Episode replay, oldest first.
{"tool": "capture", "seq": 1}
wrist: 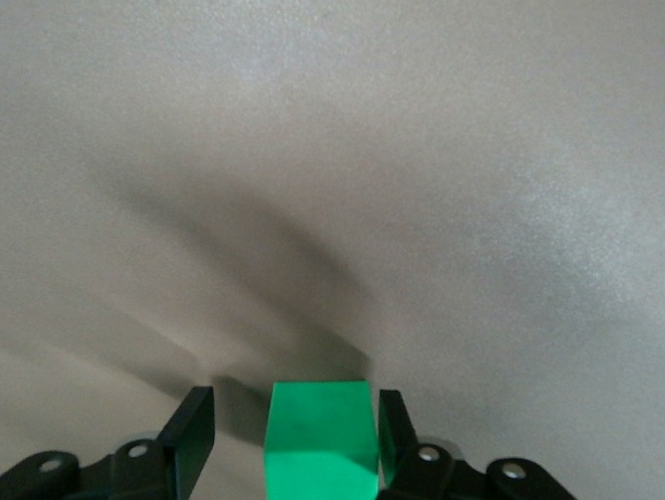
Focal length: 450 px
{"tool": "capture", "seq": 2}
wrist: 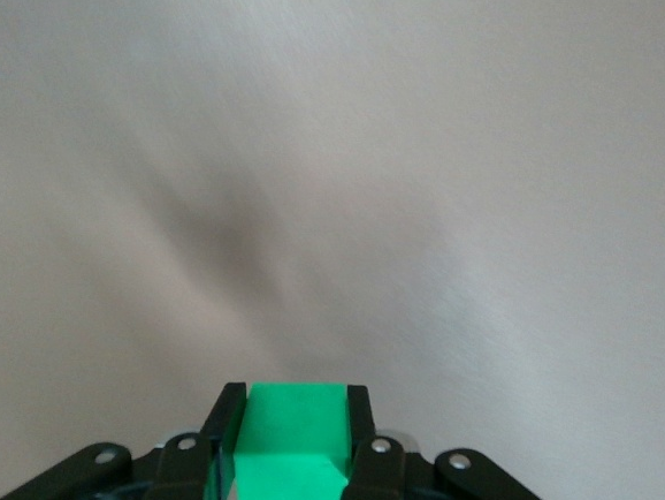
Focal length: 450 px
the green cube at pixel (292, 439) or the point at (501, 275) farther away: The point at (501, 275).
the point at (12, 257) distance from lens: 22.4 centimetres.
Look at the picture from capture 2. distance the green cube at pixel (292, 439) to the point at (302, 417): 0.9 centimetres.
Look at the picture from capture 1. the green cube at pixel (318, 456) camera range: 12.0 centimetres.
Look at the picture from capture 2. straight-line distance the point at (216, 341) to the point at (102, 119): 12.5 centimetres.
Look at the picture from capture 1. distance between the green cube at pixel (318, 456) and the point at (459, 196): 8.6 centimetres.
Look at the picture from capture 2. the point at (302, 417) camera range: 13.6 centimetres.
